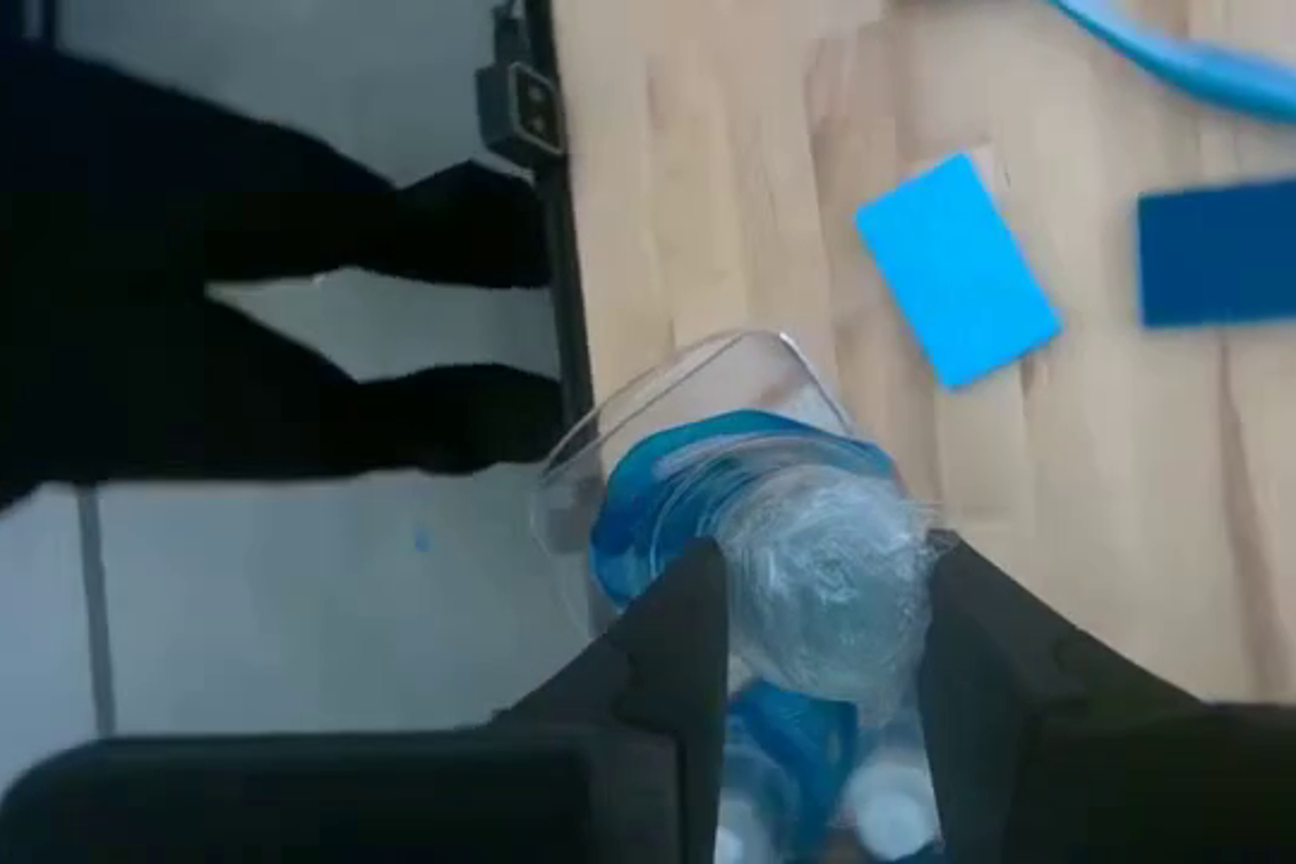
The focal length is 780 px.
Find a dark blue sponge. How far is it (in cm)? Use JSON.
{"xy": [1294, 248], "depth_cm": 34.2}
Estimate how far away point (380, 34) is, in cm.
157.1
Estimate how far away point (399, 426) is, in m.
1.068
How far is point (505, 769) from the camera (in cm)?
3.4
